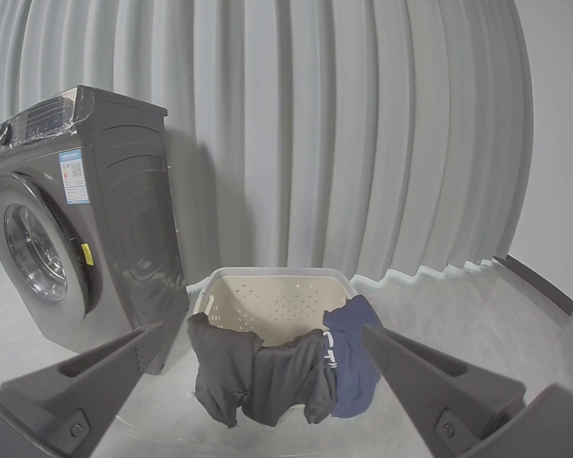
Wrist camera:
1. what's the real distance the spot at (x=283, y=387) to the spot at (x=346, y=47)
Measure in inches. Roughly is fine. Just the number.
47
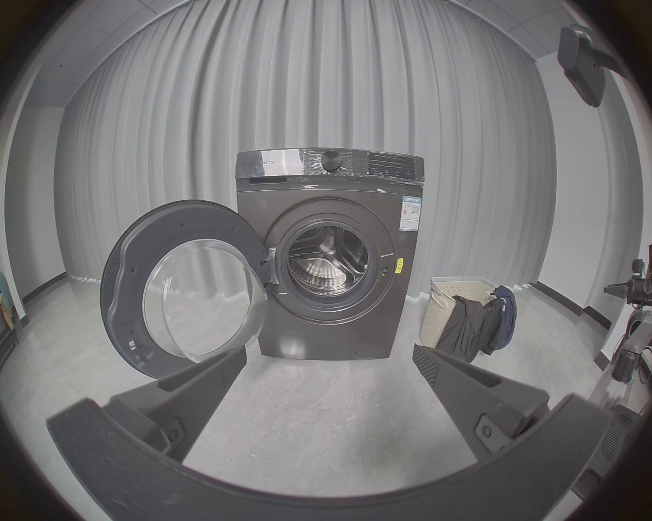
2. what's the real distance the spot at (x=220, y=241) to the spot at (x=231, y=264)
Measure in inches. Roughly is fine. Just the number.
34
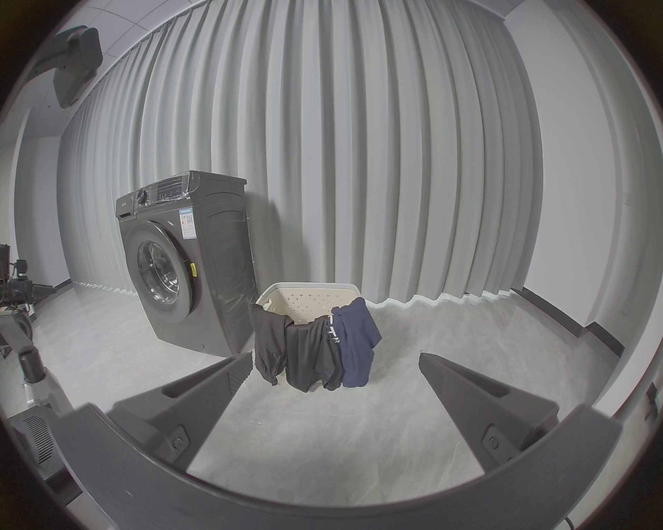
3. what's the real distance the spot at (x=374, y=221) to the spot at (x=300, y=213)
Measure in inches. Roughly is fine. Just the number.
18
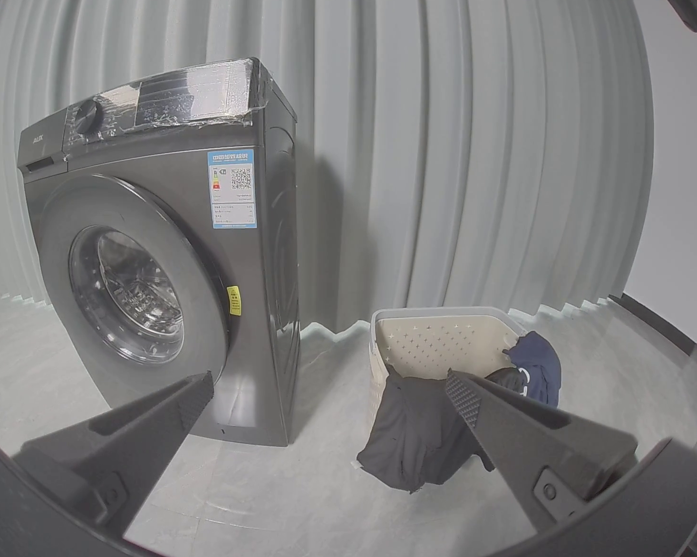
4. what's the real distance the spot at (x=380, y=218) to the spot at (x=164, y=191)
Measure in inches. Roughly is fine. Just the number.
30
